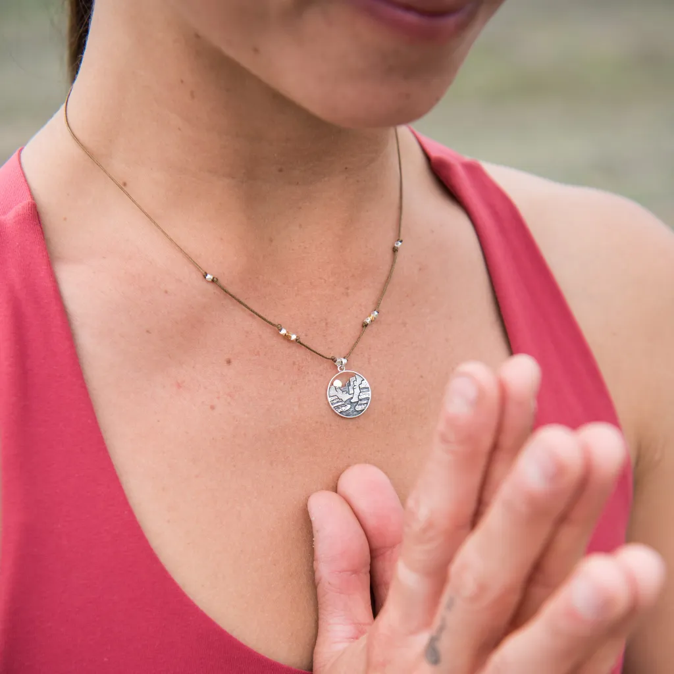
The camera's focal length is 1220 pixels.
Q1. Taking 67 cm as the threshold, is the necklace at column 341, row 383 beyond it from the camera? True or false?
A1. False.

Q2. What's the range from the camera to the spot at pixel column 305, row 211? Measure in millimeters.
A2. About 454 mm.

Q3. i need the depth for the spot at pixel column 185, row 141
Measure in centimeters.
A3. About 43.3 cm.

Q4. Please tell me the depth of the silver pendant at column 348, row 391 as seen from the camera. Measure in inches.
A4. About 17.7 in.

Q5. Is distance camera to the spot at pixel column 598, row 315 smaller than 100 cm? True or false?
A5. True.

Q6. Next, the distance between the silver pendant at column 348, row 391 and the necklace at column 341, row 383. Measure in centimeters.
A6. About 0.4 cm.

